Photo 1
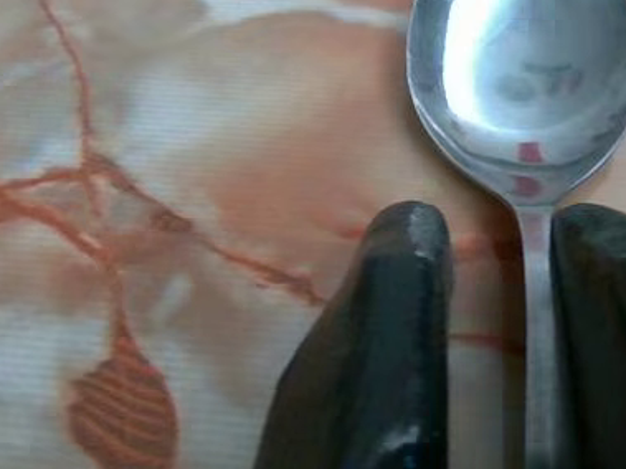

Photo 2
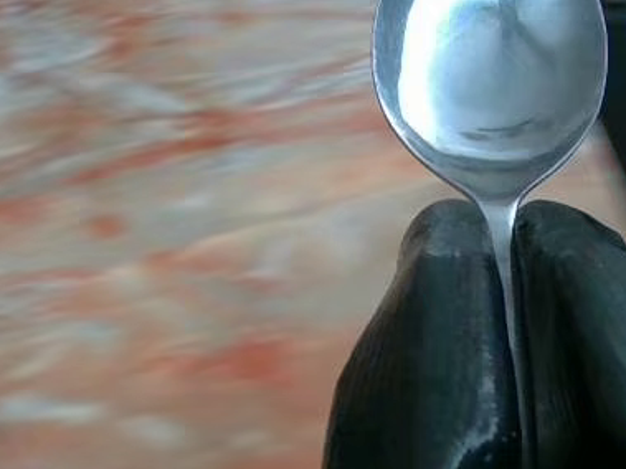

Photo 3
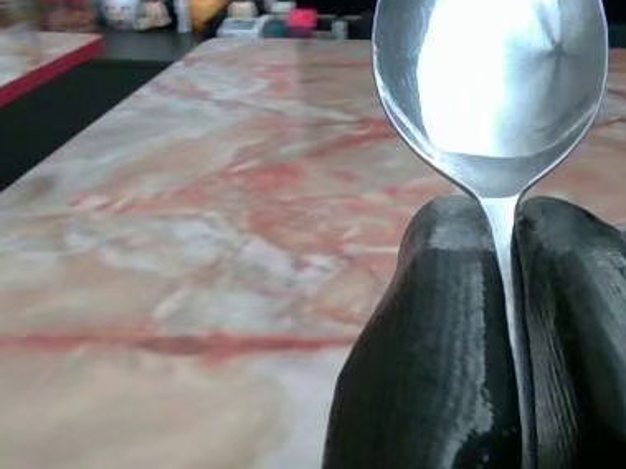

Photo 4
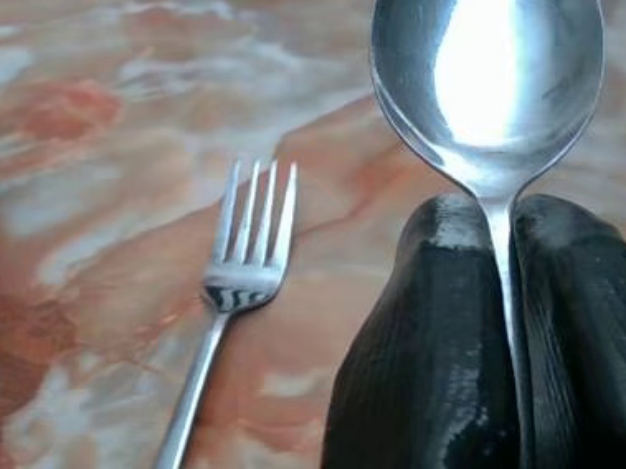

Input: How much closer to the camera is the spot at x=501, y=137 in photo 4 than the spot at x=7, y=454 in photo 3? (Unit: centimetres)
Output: 17.1 cm
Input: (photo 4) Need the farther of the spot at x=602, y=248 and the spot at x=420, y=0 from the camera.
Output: the spot at x=420, y=0
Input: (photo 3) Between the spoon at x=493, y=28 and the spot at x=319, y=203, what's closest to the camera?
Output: the spoon at x=493, y=28
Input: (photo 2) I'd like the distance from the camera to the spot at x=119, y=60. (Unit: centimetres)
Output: 55.7 cm
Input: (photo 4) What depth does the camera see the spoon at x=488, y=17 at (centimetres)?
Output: 11.4 cm
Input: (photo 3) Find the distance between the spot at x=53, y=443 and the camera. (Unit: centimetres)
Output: 28.8 cm
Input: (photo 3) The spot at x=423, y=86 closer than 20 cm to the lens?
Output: yes
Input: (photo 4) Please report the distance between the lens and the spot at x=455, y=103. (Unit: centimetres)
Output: 11.5 cm
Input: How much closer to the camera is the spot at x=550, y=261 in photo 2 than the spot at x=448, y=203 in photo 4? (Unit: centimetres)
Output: 2.2 cm
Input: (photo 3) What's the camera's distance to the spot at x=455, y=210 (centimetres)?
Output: 9.3 cm
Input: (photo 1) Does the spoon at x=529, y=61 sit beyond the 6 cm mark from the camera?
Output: yes
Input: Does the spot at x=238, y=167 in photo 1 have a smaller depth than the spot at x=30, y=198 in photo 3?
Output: yes
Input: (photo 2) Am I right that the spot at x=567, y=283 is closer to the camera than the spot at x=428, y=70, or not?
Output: yes
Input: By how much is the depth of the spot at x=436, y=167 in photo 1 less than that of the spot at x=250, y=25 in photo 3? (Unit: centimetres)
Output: 139.8 cm
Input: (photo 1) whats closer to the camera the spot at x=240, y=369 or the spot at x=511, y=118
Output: the spot at x=240, y=369
